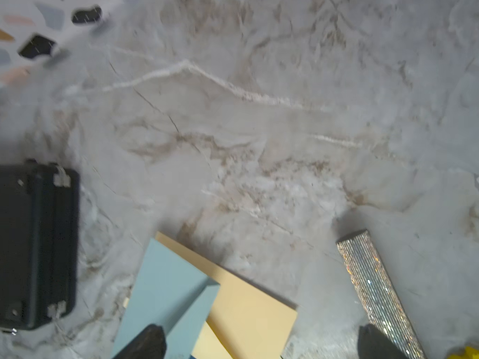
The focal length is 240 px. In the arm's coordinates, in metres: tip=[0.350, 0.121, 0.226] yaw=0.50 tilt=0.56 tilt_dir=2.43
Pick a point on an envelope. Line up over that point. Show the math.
Envelope: at (174, 293)
Spot straight below the gripper: (298, 254)
Offset right in the image ≈ -0.156 m
Offset up in the image ≈ -0.048 m
Image right, in the arm's axes = (cos(yaw), sin(yaw)) = (cos(0.50), sin(0.50)) = (0.878, 0.479)
Image up, in the arm's axes = (-sin(yaw), cos(yaw)) = (-0.479, 0.878)
Move = offset right × image right + offset up × image up = -0.156 × (0.878, 0.479) + (-0.048) × (-0.479, 0.878) = (-0.114, -0.117) m
New position = tip + move = (0.350, 0.121) + (-0.114, -0.117) = (0.236, 0.004) m
Distance to move = √((-0.114)² + (-0.117)²) = 0.163 m
Already lined up (within 0.02 m)? 0.163 ≥ 0.02, so no
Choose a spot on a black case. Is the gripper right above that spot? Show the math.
Black case: at (4, 211)
Spot straight below the gripper: (298, 254)
Offset right in the image ≈ -0.384 m
Offset up in the image ≈ 0.047 m
Image right, in the arm's axes = (cos(yaw), sin(yaw)) = (cos(0.50), sin(0.50)) = (0.878, 0.479)
Image up, in the arm's axes = (-sin(yaw), cos(yaw)) = (-0.479, 0.878)
Move = offset right × image right + offset up × image up = -0.384 × (0.878, 0.479) + 0.047 × (-0.479, 0.878) = (-0.360, -0.143) m
New position = tip + move = (0.350, 0.121) + (-0.360, -0.143) = (-0.010, -0.022) m
Distance to move = √((-0.360)² + (-0.143)²) = 0.387 m
Lined up (within 0.02 m)? 0.387 ≥ 0.02, so no
